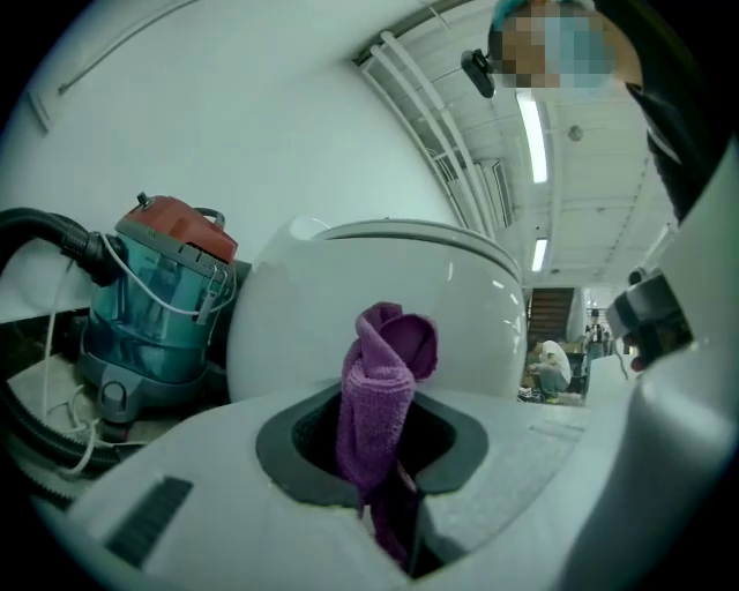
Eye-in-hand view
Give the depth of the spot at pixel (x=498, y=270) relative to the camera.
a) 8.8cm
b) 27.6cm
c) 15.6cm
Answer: c
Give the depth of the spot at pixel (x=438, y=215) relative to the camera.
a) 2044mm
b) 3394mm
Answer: a
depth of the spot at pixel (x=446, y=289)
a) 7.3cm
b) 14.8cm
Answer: b
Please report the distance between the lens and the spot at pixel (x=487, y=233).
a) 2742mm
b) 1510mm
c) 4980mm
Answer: a
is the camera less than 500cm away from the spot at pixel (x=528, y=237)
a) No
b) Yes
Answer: b
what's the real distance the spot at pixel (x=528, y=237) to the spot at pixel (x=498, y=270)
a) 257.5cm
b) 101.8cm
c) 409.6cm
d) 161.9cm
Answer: c
